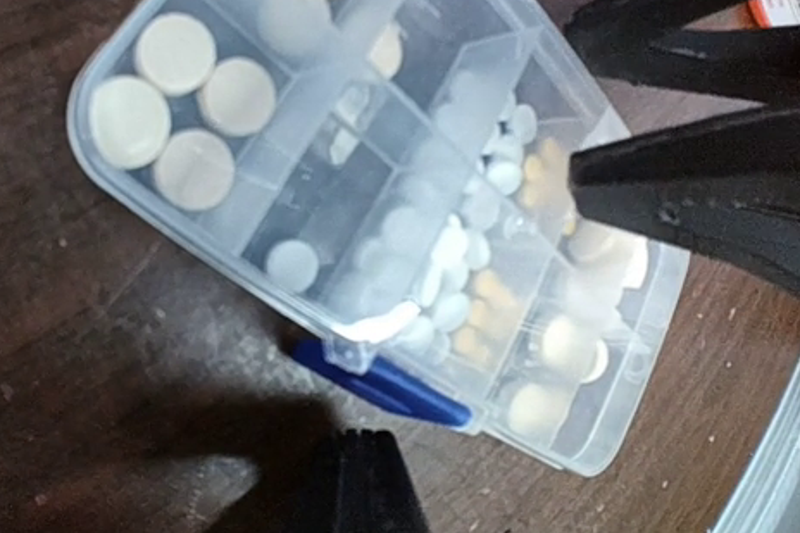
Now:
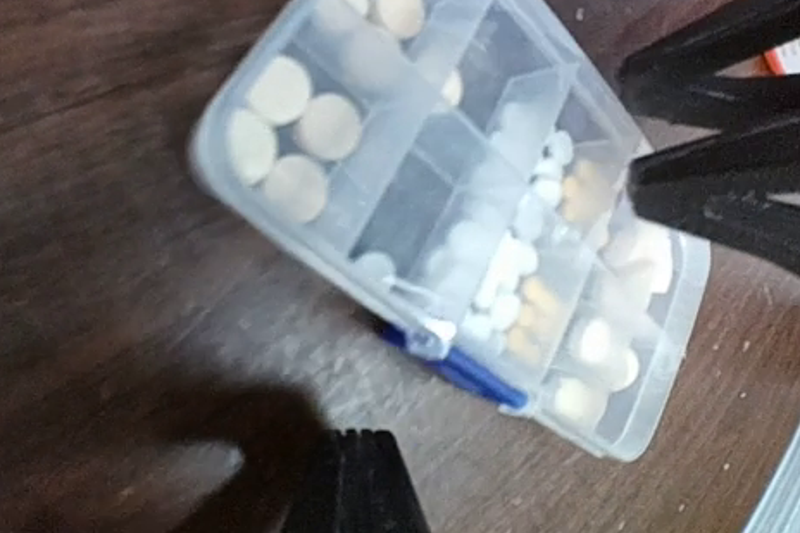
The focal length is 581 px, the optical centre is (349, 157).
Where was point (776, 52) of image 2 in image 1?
[760, 1]
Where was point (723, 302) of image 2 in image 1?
[707, 268]
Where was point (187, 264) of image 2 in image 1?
[89, 246]
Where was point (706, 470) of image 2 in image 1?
[690, 443]
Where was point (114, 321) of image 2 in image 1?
[11, 312]
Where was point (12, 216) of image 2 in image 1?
out of view
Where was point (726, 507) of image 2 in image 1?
[711, 480]
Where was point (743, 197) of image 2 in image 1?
moved
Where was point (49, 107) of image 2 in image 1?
out of view
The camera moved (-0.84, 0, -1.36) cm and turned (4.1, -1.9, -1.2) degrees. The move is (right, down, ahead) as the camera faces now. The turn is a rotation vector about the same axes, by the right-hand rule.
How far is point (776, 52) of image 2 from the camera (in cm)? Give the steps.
Match in image 1: (760, 1)
Lens distortion: too large to triangulate
Estimated depth ~ 21.8 cm
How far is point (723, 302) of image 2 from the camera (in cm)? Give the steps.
Match in image 1: (707, 268)
Lens distortion: too large to triangulate
Estimated depth ~ 18.6 cm
